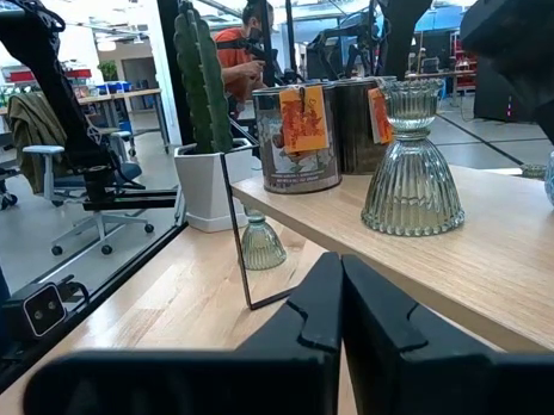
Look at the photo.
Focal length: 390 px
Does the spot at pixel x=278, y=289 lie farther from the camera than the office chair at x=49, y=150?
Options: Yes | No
No
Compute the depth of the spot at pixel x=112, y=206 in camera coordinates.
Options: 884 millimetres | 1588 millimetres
884 millimetres
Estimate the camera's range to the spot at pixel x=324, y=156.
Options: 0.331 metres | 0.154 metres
0.331 metres
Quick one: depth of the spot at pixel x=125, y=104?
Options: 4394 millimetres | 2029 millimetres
4394 millimetres
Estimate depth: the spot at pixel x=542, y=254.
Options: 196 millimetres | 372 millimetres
196 millimetres
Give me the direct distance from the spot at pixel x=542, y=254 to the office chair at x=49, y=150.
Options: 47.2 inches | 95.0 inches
95.0 inches
